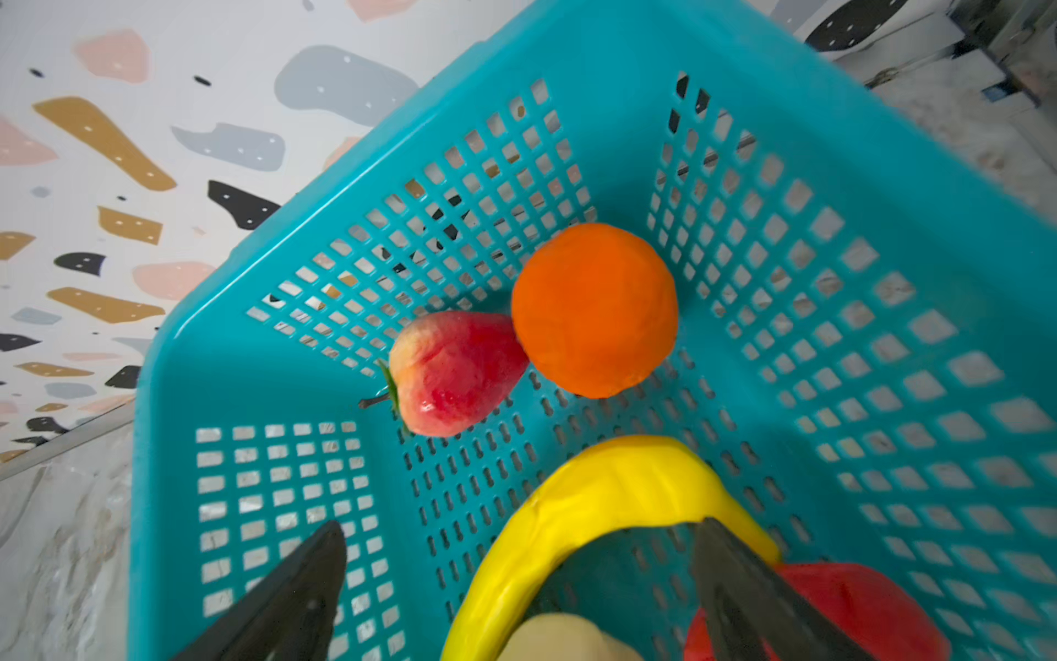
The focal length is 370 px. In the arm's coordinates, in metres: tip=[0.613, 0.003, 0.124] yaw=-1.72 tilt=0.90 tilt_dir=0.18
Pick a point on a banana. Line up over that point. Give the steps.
Banana: at (601, 492)
Going straight down, the gripper lands at: (575, 515)
Gap right in the picture: about 0.011 m
Gap up in the picture: about 0.008 m
Picture right, in the arm's axes = (cos(yaw), sin(yaw)) = (cos(-1.72), sin(-1.72)) = (-0.149, -0.989)
Picture up, in the arm's axes = (-sin(yaw), cos(yaw)) = (0.989, -0.149)
Move = gap right * picture right + gap up * picture up = 0.011 * (-0.149, -0.989) + 0.008 * (0.989, -0.149) = (0.006, -0.012) m
Target = tip + move = (0.613, 0.003) + (0.006, -0.012) = (0.619, -0.009) m
Distance to move = sqrt(0.006^2 + (-0.012)^2) = 0.013 m
Lined up to begin with (within 0.02 m)? 0.013 < 0.02, so yes
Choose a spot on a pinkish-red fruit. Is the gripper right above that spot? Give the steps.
Pinkish-red fruit: at (451, 372)
Going straight down, the gripper lands at: (575, 515)
Gap right in the picture: about -0.051 m
Gap up in the picture: about 0.056 m
Picture right, in the arm's axes = (cos(yaw), sin(yaw)) = (cos(-1.72), sin(-1.72)) = (-0.149, -0.989)
Picture up, in the arm's axes = (-sin(yaw), cos(yaw)) = (0.989, -0.149)
Move = gap right * picture right + gap up * picture up = -0.051 * (-0.149, -0.989) + 0.056 * (0.989, -0.149) = (0.063, 0.042) m
Target = tip + move = (0.613, 0.003) + (0.063, 0.042) = (0.676, 0.045) m
Distance to move = sqrt(0.063^2 + 0.042^2) = 0.076 m
Lined up (within 0.02 m)? 0.076 >= 0.02, so no
